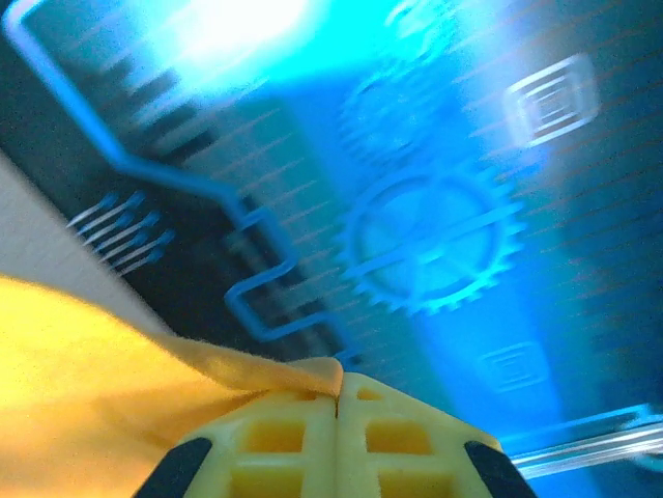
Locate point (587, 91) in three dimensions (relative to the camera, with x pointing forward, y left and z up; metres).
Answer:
(0.500, -0.322, 0.196)

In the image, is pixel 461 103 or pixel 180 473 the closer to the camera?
pixel 180 473

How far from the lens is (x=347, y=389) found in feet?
0.265

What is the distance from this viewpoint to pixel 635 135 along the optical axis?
524 millimetres

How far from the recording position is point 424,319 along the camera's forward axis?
704mm

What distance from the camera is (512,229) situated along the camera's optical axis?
1.989 ft

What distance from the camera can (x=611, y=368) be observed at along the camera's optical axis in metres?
0.738

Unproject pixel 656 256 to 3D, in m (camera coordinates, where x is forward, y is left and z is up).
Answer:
(0.616, -0.502, -0.013)

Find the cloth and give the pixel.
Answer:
[114, 394]

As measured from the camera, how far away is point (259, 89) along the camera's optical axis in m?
0.523

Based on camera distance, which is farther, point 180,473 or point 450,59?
point 450,59

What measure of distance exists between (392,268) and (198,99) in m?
0.379

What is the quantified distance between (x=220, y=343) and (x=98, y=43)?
51.5 cm

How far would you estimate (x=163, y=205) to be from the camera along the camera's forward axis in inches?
24.25

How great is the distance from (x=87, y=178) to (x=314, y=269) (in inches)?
14.55

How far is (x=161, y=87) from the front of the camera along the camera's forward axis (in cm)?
52.6

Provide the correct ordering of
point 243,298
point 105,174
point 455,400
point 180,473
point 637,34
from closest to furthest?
point 180,473 → point 637,34 → point 105,174 → point 243,298 → point 455,400

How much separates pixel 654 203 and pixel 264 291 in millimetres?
605
